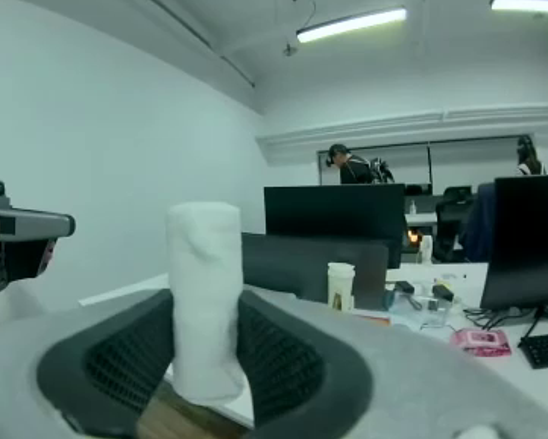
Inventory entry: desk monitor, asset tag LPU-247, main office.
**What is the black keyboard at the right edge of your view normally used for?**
It is normally used for typing text and commands into a computer.

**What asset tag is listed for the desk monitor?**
LPU-247

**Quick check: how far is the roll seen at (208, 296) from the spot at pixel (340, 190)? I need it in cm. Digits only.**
101

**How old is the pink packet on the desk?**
I can't tell its age from a photo.

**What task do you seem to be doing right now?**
I seem to be gripping or moving a white, cylindrical object with my black gripper fingers.

